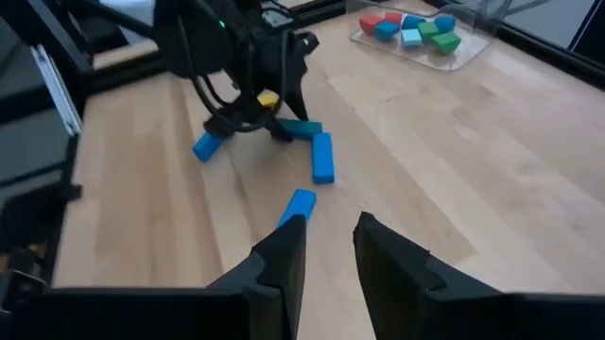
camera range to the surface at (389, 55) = 538 millimeters
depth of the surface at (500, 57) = 491 millimeters
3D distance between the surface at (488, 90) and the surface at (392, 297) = 471 millimeters
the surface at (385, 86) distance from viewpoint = 483 millimeters
